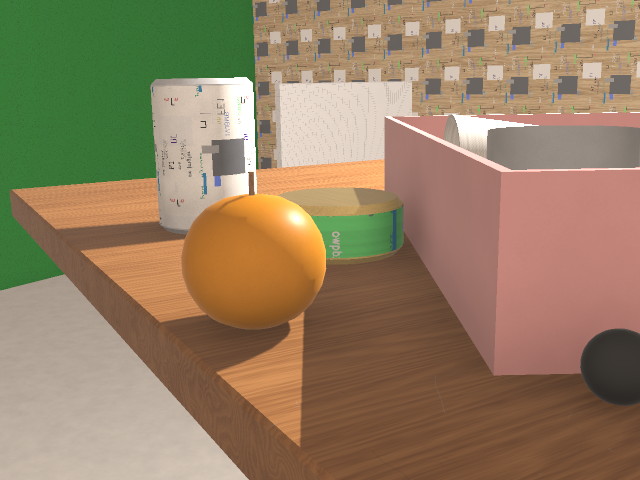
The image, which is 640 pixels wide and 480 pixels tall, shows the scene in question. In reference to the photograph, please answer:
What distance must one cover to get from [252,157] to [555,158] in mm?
221

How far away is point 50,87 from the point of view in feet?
12.62

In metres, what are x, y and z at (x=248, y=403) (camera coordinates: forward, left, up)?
(0.245, 0.024, -0.056)

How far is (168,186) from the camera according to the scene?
0.51 m

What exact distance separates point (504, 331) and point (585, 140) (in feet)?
0.61

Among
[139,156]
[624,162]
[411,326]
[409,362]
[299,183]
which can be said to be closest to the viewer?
[409,362]

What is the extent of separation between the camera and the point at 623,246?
0.834 ft

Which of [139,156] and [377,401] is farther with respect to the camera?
[139,156]

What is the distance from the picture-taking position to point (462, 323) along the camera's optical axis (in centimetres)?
31.8

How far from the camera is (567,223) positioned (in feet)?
0.83

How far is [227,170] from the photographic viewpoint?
50.9 centimetres

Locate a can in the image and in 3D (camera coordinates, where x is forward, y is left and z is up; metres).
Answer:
(354, 222), at (0.419, -0.020, 0.010)

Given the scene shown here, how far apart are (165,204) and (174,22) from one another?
13.947 ft

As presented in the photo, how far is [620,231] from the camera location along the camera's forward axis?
0.25 meters

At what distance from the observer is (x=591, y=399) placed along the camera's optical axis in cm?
24.3

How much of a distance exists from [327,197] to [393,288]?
9.8cm

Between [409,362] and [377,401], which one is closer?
[377,401]

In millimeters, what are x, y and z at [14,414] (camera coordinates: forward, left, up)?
(2329, 990, -565)
